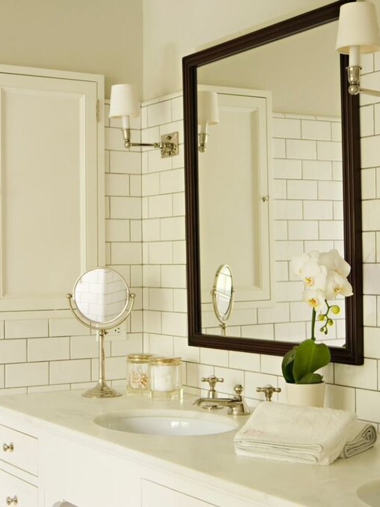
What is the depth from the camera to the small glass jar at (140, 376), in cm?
305.3
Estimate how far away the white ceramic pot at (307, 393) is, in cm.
231.2
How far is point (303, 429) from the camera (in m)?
2.031
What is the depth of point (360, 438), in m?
2.076
